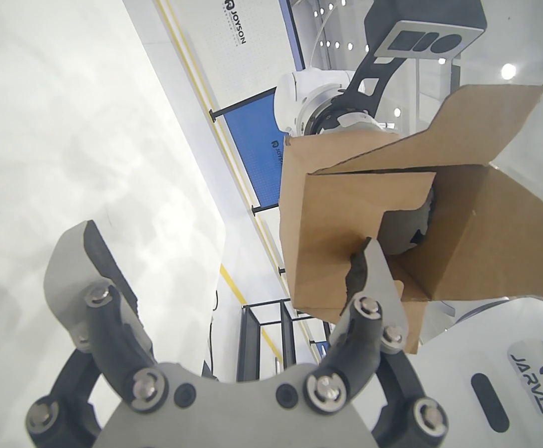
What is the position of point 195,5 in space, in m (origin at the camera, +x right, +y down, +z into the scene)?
(-0.725, -2.136, 2.173)

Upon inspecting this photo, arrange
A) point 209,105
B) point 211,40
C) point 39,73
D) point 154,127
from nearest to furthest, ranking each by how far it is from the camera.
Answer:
point 39,73 → point 154,127 → point 211,40 → point 209,105

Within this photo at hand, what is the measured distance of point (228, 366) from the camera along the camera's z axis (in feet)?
5.555

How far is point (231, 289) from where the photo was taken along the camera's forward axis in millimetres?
2132

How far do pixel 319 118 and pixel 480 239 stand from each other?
0.578 feet

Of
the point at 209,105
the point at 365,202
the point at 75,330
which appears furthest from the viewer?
the point at 209,105

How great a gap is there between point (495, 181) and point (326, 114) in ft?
0.548

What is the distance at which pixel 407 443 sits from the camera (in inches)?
2.36

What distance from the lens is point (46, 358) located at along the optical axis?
0.533 ft

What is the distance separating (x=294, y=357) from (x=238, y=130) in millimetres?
2543

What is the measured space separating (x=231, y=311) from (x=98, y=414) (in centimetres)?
190.9

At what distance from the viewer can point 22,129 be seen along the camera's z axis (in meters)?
0.181

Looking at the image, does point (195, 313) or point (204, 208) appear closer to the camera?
point (195, 313)

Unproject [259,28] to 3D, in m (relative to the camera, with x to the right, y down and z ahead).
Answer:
(-0.106, -1.921, 2.301)

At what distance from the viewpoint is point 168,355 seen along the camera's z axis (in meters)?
0.322

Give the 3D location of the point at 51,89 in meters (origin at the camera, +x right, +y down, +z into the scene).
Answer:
(-0.236, -0.147, 0.219)

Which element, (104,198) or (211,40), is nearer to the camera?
(104,198)

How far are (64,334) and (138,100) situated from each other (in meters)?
0.377

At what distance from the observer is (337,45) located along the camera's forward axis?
5.221 metres

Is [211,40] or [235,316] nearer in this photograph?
[235,316]

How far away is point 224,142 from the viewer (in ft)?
9.903

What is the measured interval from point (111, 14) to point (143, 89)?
0.402ft

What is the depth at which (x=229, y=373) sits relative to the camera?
1680mm
